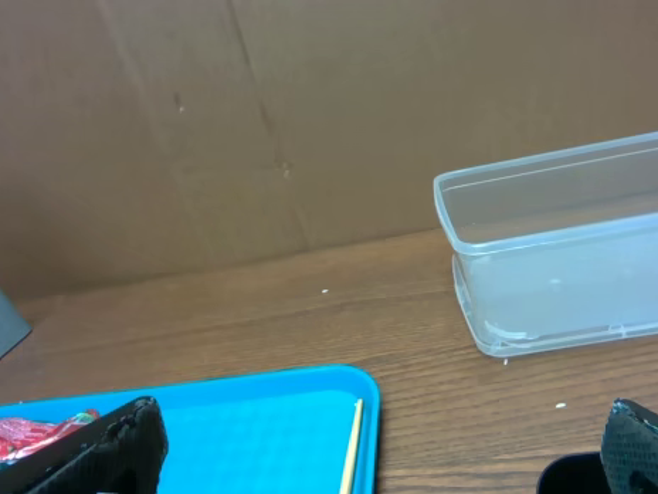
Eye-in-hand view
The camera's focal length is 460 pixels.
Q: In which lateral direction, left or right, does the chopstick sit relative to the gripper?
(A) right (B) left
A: (B)
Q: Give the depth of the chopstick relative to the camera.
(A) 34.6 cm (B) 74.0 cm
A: (A)
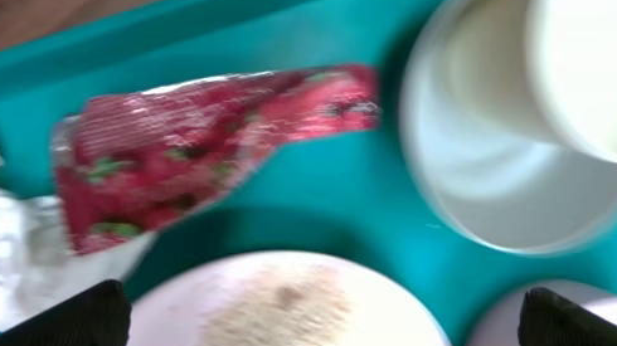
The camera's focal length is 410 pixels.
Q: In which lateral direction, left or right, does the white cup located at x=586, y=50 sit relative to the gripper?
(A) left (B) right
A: (B)
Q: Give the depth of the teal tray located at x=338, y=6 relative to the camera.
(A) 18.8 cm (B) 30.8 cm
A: (A)
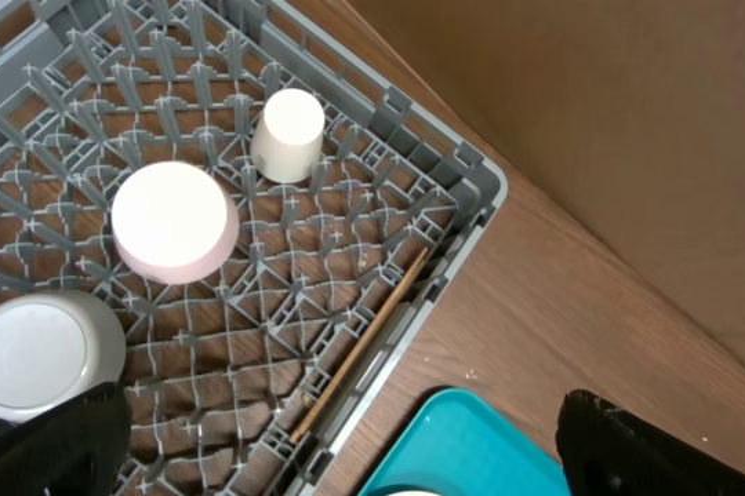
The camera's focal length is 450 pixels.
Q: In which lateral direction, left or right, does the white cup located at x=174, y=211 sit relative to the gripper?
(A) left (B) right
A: (A)
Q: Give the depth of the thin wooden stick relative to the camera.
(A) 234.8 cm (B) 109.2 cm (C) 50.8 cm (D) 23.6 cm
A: (C)
